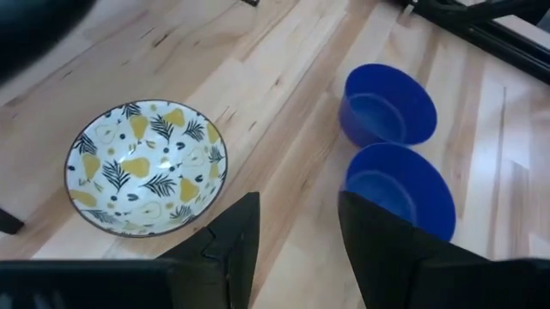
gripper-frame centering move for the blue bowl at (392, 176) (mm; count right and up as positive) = [126, -79]
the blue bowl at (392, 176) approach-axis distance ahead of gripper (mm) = 206
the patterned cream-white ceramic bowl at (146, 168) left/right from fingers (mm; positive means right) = -137
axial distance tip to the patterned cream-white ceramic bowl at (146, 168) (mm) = 151
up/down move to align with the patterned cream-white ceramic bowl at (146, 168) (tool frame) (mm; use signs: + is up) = -47
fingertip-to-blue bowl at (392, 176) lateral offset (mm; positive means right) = 126
